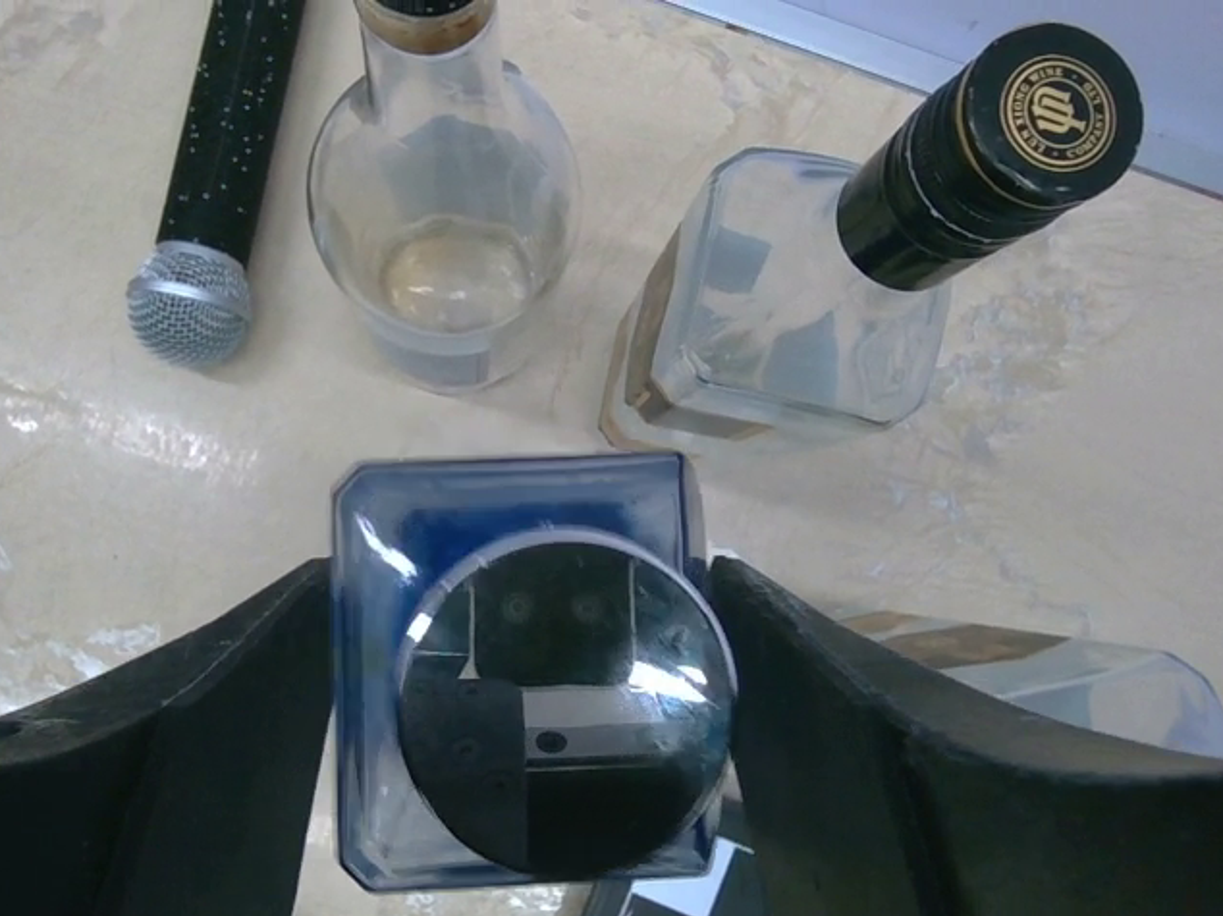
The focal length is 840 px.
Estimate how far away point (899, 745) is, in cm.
7.5
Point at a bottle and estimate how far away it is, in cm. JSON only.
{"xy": [444, 164], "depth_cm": 23.1}
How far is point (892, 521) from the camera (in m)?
0.405
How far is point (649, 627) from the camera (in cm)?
10.7
